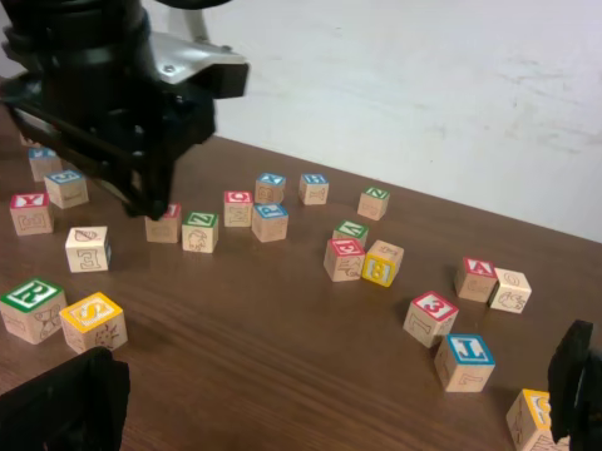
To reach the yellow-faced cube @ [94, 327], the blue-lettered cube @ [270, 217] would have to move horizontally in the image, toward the left.
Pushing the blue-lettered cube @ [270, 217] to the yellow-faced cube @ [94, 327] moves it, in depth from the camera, closer
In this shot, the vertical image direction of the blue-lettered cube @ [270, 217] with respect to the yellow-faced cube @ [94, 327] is up.
